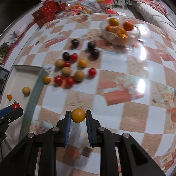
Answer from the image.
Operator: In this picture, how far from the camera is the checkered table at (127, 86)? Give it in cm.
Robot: 17.6 cm from the camera.
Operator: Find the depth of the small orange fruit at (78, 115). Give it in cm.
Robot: About 10.7 cm.
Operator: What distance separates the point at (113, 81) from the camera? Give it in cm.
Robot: I'd estimate 18.5 cm.
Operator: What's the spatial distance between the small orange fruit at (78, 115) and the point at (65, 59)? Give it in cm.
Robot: Around 16.9 cm, point to point.
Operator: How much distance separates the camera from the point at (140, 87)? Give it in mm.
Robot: Looks like 169 mm.
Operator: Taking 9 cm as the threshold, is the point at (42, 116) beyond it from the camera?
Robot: Yep.
